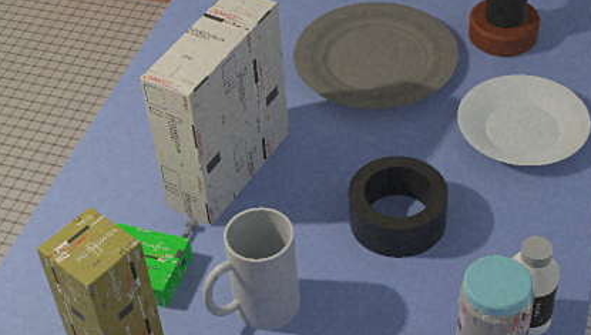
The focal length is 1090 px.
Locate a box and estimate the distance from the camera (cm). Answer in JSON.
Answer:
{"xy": [107, 305], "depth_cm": 98.7}

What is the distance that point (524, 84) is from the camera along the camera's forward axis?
1.368 m

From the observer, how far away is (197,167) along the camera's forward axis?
3.903ft

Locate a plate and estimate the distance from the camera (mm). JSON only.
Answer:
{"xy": [524, 120], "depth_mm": 1341}

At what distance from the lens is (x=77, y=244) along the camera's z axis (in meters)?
0.984

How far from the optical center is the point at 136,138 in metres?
1.364

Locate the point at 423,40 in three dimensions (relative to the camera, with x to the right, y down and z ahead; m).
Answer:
(0.171, -0.169, 1.452)

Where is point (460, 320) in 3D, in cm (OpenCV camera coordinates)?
(15.5, 14.3, 102.9)

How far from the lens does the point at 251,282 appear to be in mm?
1097

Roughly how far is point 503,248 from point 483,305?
23.8 centimetres

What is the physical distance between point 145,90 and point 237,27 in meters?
0.123

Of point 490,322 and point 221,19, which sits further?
point 221,19

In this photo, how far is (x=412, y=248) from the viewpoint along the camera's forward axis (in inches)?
47.25

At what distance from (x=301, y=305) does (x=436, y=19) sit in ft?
1.622

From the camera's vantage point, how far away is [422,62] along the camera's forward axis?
1.428 meters

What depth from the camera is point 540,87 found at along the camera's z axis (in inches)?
53.65

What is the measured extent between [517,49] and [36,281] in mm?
673
